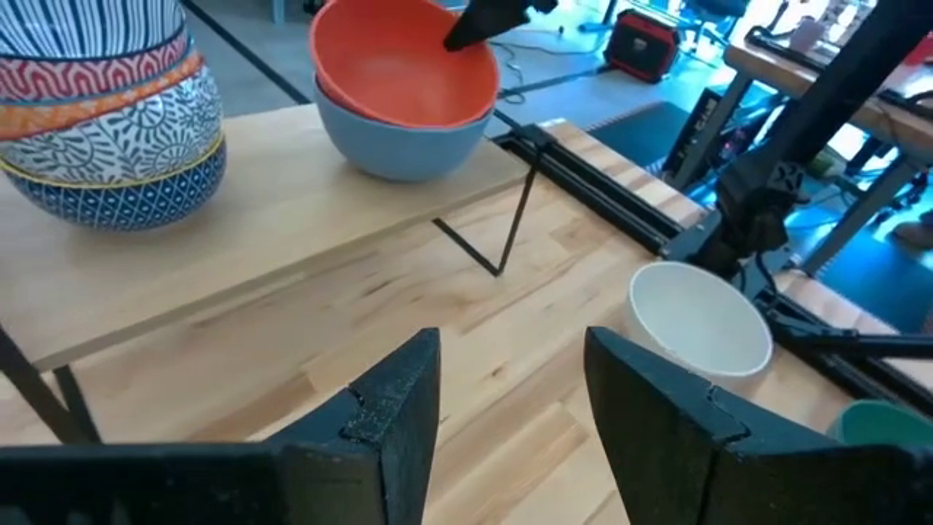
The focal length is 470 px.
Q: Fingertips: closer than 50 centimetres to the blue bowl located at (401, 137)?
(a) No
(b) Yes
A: b
